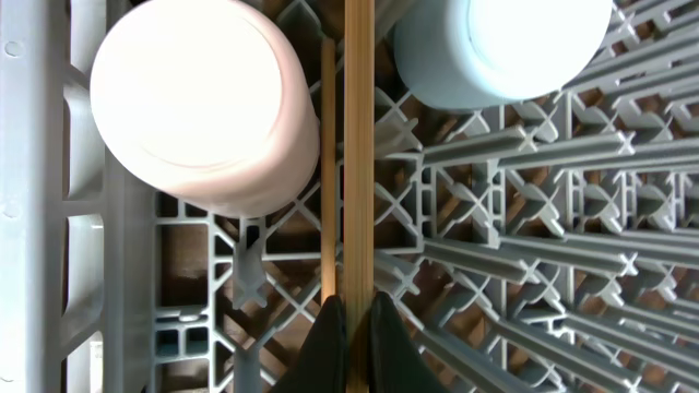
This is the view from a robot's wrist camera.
Operator: how far away is the point at (x=221, y=255) from the camera in this shot
Options: 0.18 m | 0.09 m
Robot: 0.18 m
Operator: how far away is the point at (x=614, y=350) from the camera in this shot
Options: 0.43 m | 0.07 m | 0.13 m | 0.24 m
Robot: 0.24 m
Operator: how far away is the point at (x=220, y=37) from the camera in this shot
Options: 0.09 m | 0.04 m
Robot: 0.09 m
Operator: how far away is the point at (x=121, y=265) from the camera in this shot
Options: 0.53 m | 1.06 m | 0.13 m | 0.26 m
Robot: 0.13 m
Operator: how far away is the point at (x=178, y=162) from the camera in this shot
Options: 0.09 m | 0.67 m | 0.34 m | 0.17 m
Robot: 0.09 m
